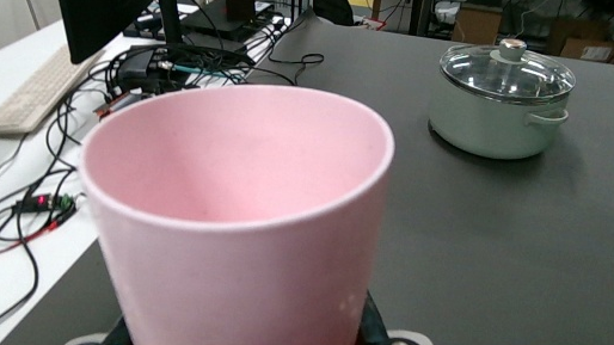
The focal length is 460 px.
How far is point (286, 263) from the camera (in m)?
0.079
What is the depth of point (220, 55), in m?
1.123
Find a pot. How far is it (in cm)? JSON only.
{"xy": [501, 97], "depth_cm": 78.2}
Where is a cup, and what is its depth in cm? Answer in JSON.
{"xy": [238, 196], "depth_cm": 14.2}
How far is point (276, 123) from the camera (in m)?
0.134
